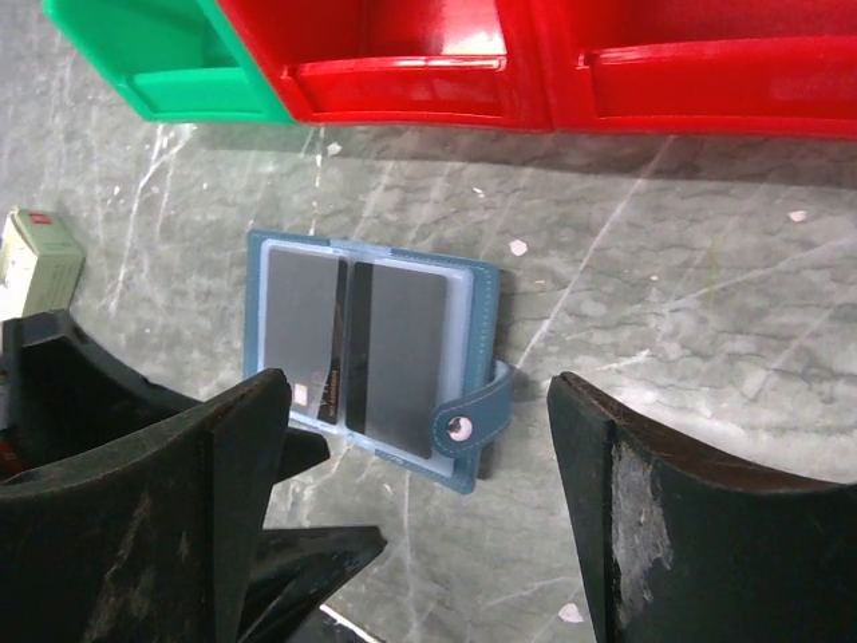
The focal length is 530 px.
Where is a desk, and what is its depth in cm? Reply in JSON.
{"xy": [696, 255], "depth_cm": 18.7}
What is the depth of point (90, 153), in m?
0.385
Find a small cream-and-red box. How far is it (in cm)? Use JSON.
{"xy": [34, 255], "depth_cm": 37.9}
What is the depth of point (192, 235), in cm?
33.3
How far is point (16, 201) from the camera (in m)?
0.455
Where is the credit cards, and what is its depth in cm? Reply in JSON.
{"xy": [402, 342], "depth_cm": 24.4}
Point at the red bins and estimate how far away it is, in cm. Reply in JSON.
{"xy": [402, 94], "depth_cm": 19.6}
